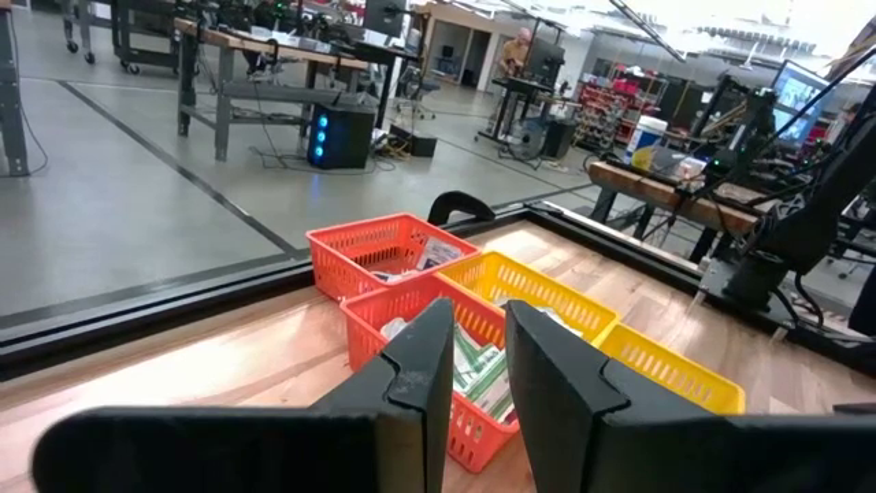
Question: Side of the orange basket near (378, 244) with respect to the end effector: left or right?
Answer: Left.

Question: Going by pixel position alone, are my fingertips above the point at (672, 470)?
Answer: Yes.

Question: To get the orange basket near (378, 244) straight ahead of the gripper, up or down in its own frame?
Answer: Down.

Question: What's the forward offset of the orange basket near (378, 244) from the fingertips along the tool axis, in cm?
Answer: 38.3 cm.

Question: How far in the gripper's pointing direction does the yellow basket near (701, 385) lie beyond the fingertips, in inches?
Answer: 8.4 in.

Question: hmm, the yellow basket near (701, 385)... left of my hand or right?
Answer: Right.

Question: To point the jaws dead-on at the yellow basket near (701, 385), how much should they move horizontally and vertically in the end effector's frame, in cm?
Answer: Right: 20.9 cm, down: 18.0 cm.

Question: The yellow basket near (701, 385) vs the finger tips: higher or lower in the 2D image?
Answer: Lower.

